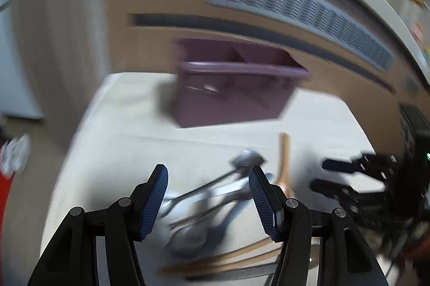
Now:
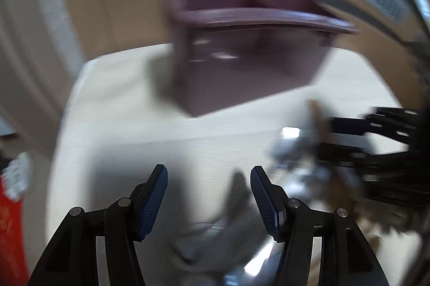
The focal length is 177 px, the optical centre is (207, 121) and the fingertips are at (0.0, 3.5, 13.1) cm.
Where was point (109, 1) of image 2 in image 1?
[136, 32]
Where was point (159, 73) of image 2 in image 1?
[163, 94]
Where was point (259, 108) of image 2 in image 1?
[231, 129]
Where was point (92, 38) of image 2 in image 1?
[118, 56]
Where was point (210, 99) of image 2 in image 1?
[194, 118]
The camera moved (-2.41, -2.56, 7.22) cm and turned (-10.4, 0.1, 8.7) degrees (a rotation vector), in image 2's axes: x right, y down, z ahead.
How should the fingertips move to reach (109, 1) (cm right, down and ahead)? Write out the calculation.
In image 1: (136, 32)
Lens distortion: too large to triangulate
Estimated depth ≈ 17.9 cm
Right of the camera ≈ -14.1 cm
Down from the camera ≈ -17.2 cm
From the fingertips = (right, down, depth) − fingertips = (-14.1, -17.2, 17.9) − (0.0, 3.5, 13.1) = (-14.1, -20.7, 4.8) cm
Would closing now pinch that exact spot? no
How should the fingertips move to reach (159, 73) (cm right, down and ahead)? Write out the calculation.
In image 1: (163, 94)
Lens distortion: small
Corrected for the turn = (163, 94) rotated by (10.4, -0.1, -8.7) degrees = (155, 67)
Parallax in y = 67 − 73 = -6 px, too small to triangulate
Estimated depth ≈ 20.3 cm
Right of the camera ≈ -5.9 cm
Down from the camera ≈ -5.8 cm
From the fingertips = (right, down, depth) − fingertips = (-5.9, -5.8, 20.3) − (0.0, 3.5, 13.1) = (-5.9, -9.3, 7.2) cm
Would closing now pinch that exact spot? no
